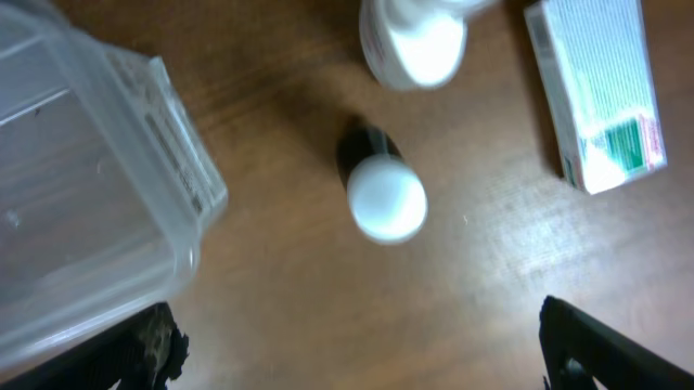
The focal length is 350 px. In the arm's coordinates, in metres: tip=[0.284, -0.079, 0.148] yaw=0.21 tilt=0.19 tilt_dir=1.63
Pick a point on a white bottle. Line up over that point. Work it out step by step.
White bottle: pixel (413, 30)
Where the gripper would land: (338, 189)
Gap right in the image ≈ 0.025 m
Gap up in the image ≈ 0.083 m
Image right, in the arm's axes = (cos(yaw), sin(yaw)) = (cos(0.21), sin(0.21)) = (0.978, 0.208)
Image up, in the arm's axes = (-sin(yaw), cos(yaw)) = (-0.208, 0.978)
Move = gap right × image right + gap up × image up = 0.025 × (0.978, 0.208) + 0.083 × (-0.208, 0.978) = (0.007, 0.086) m
New position = tip + move = (0.284, -0.079) + (0.007, 0.086) = (0.291, 0.007) m
Distance to move = √(0.007² + 0.086²) = 0.086 m
Already lined up (within 0.02 m)? 0.086 ≥ 0.02, so no
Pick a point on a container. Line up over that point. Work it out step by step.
Container: pixel (114, 190)
Where the gripper would land: (338, 189)
Gap right in the image ≈ -0.157 m
Gap up in the image ≈ -0.001 m
Image right, in the arm's axes = (cos(yaw), sin(yaw)) = (cos(0.21), sin(0.21)) = (0.978, 0.208)
Image up, in the arm's axes = (-sin(yaw), cos(yaw)) = (-0.208, 0.978)
Move = gap right × image right + gap up × image up = -0.157 × (0.978, 0.208) + (-0.001) × (-0.208, 0.978) = (-0.153, -0.034) m
New position = tip + move = (0.284, -0.079) + (-0.153, -0.034) = (0.131, -0.113) m
Distance to move = √((-0.153)² + (-0.034)²) = 0.157 m
Already lined up (within 0.02 m)? 0.157 ≥ 0.02, so no
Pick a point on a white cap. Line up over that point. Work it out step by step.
White cap: pixel (386, 194)
Where the gripper would land: (338, 189)
Gap right in the image ≈ 0.016 m
Gap up in the image ≈ 0.024 m
Image right, in the arm's axes = (cos(yaw), sin(yaw)) = (cos(0.21), sin(0.21)) = (0.978, 0.208)
Image up, in the arm's axes = (-sin(yaw), cos(yaw)) = (-0.208, 0.978)
Move = gap right × image right + gap up × image up = 0.016 × (0.978, 0.208) + 0.024 × (-0.208, 0.978) = (0.011, 0.027) m
New position = tip + move = (0.284, -0.079) + (0.011, 0.027) = (0.295, -0.052) m
Distance to move = √(0.011² + 0.027²) = 0.029 m
Already lined up (within 0.02 m)? 0.029 ≥ 0.02, so no
